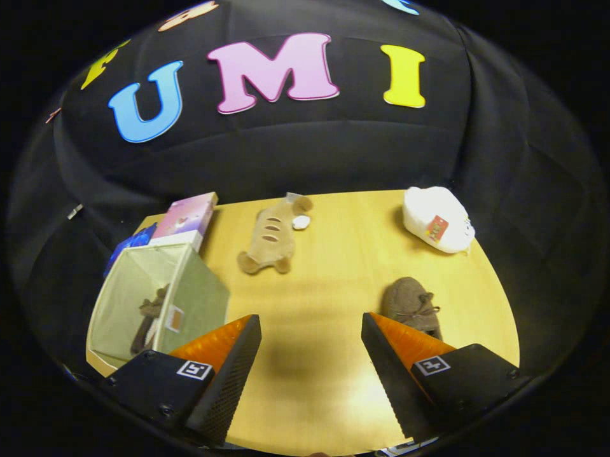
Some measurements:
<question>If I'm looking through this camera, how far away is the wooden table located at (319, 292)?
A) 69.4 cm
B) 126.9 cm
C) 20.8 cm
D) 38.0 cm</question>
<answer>D</answer>
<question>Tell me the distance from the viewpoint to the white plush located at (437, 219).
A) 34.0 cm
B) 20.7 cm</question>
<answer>A</answer>
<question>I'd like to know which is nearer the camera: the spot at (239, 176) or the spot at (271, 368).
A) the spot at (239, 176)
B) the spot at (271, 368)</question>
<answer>B</answer>
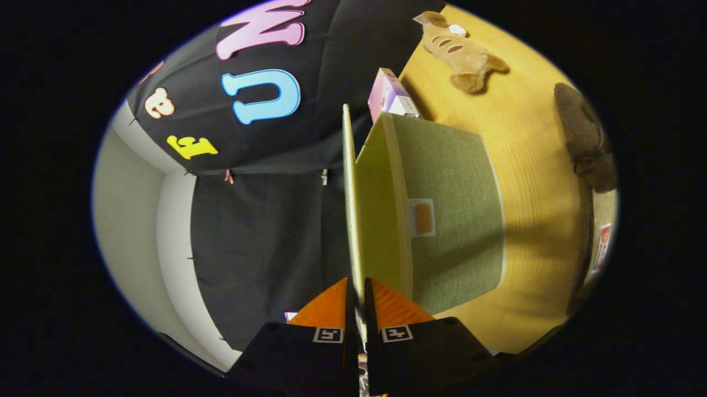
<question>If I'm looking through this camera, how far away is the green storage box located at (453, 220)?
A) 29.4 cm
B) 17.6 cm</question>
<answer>B</answer>
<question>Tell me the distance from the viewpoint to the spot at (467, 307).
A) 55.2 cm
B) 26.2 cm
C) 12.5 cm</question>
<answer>B</answer>
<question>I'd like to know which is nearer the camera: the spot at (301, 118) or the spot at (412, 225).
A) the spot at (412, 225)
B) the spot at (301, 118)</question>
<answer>A</answer>
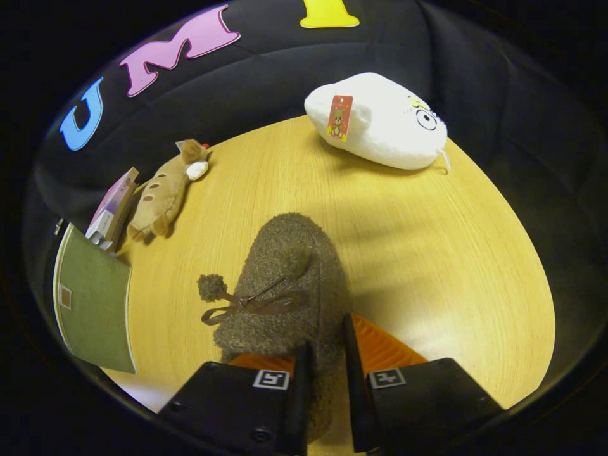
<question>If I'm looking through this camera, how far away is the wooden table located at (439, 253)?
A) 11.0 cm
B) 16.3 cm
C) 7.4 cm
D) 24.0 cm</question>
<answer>B</answer>
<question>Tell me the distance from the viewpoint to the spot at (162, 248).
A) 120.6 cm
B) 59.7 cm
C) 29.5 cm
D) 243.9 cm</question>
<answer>C</answer>
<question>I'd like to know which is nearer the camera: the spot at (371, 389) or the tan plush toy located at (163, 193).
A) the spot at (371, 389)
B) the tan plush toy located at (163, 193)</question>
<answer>A</answer>
